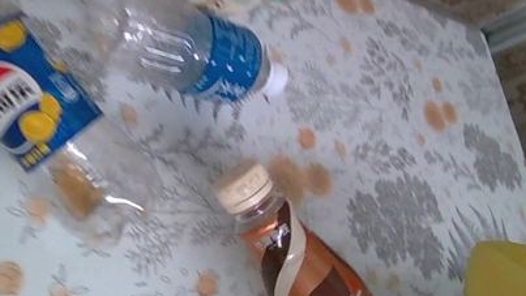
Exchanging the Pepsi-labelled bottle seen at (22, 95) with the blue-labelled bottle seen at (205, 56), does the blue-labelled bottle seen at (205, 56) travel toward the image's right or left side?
left
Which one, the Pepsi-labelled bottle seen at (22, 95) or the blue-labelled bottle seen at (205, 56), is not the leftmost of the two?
the blue-labelled bottle
